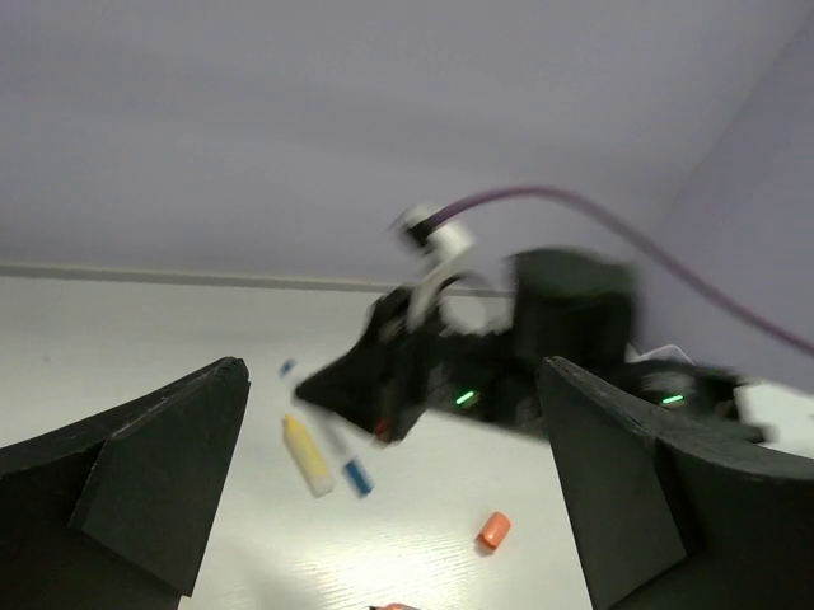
Find: distance between gripper tips and the yellow marker seen at (x=305, y=455). Use mm.

422 millimetres

